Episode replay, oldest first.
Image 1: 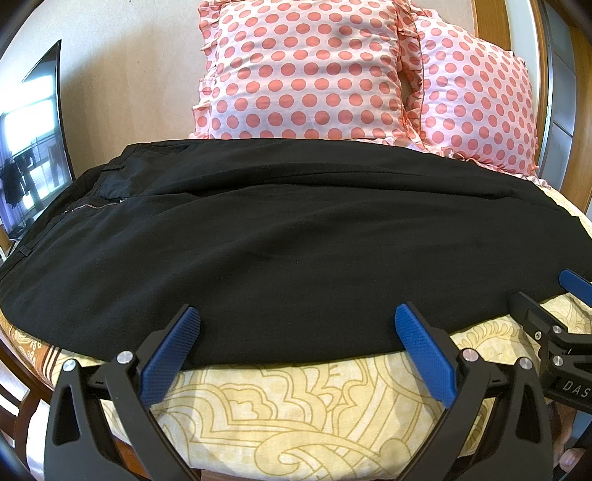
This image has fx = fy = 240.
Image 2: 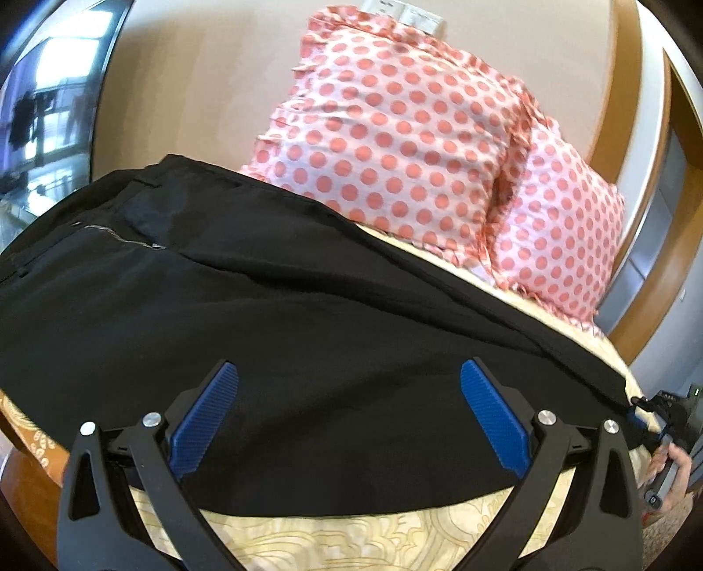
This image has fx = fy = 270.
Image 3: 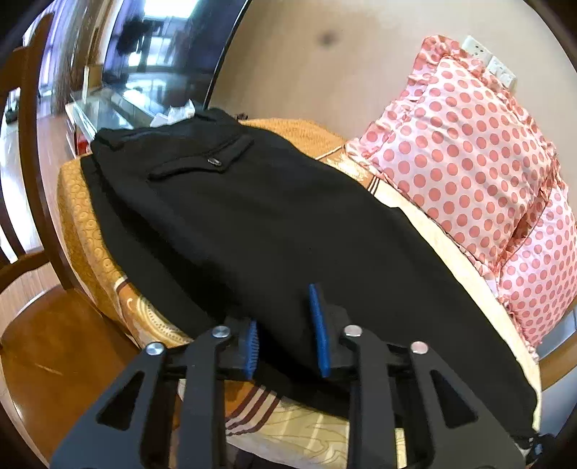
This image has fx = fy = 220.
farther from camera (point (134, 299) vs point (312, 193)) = point (312, 193)
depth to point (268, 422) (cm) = 8.3
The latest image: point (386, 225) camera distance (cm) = 21.4
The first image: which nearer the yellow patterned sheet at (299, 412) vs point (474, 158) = yellow patterned sheet at (299, 412)
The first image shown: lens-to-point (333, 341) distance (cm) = 10.1
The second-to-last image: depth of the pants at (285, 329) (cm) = 18.9
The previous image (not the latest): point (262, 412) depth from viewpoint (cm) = 12.6
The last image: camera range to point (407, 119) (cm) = 39.1
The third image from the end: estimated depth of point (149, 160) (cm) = 33.1
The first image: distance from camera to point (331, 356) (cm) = 9.5
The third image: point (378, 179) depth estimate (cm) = 41.6
